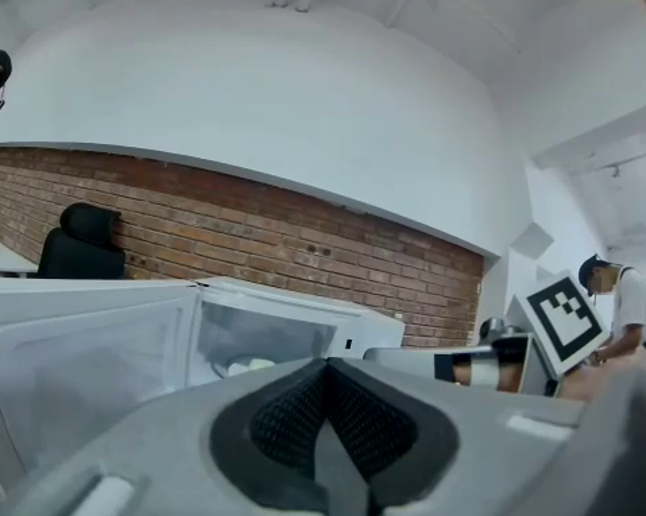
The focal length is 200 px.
I'm wondering how far pixel (184, 109) is from pixel (476, 299).
1: 1942 millimetres 2: 894 millimetres
1: 1942 millimetres
For my depth test, please say which of pixel (460, 125) and pixel (184, 109) is the farther object.
1: pixel (184, 109) 2: pixel (460, 125)
2: pixel (460, 125)
Not the pixel distance, the real one: how far is pixel (422, 333) from pixel (385, 276)?
1: 406 millimetres 2: 890 millimetres 3: 185 millimetres
1: 406 millimetres
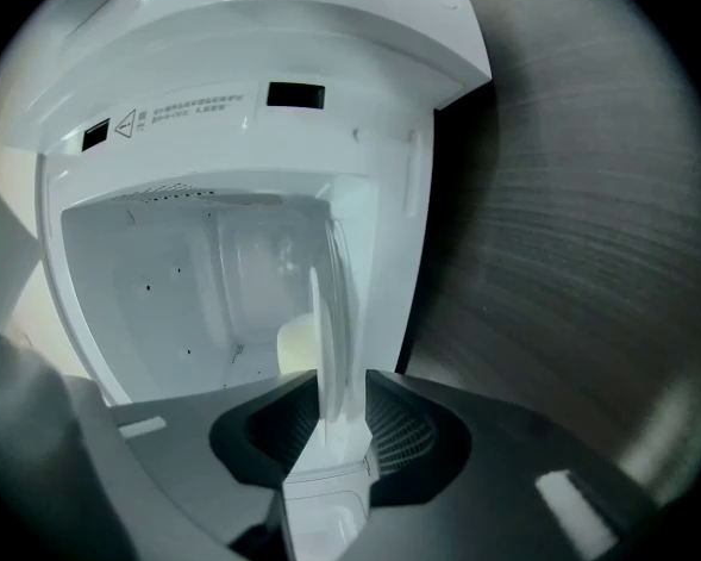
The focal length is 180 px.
I'm wondering how far pixel (473, 325) is from pixel (430, 180).
1: 73 millimetres 2: 116 millimetres 3: 46 millimetres 4: 183 millimetres
1: 73 millimetres
For my depth test, please say which of pixel (264, 347) and pixel (473, 325) is the farther object.
1: pixel (264, 347) 2: pixel (473, 325)
1: pixel (264, 347)
Not the pixel distance, the real one: how far is pixel (351, 174) from pixel (264, 347)?
1: 664 millimetres 2: 397 millimetres 3: 238 millimetres 4: 1109 millimetres
2: 397 millimetres
